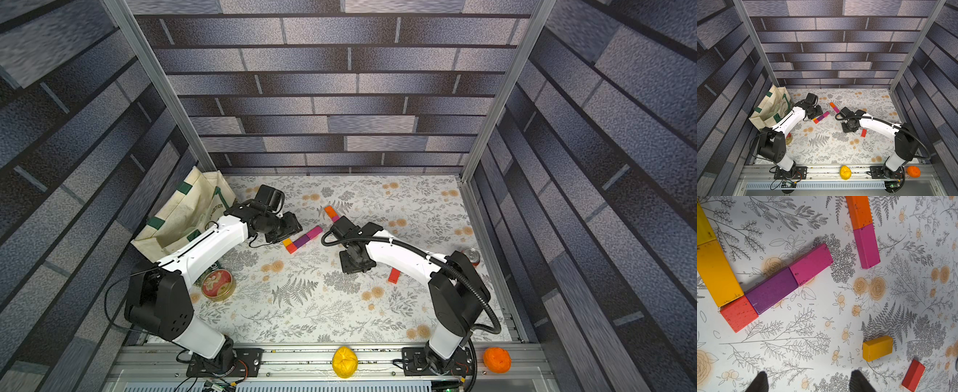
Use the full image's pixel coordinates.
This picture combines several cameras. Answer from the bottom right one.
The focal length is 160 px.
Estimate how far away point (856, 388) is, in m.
0.084
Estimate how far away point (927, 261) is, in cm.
34.1
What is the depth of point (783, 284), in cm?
19.8
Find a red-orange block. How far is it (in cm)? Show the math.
Pixel: (738, 313)
Opposite edges: (731, 302), (747, 325)
Span in pixels = √((747 − 731)² + (325 − 302)²) = 28 px
True span ≈ 3.0 cm
Distance from the camera = focal length × true span ÷ span in pixels = 160 × 3.0 ÷ 28 = 17.1 cm
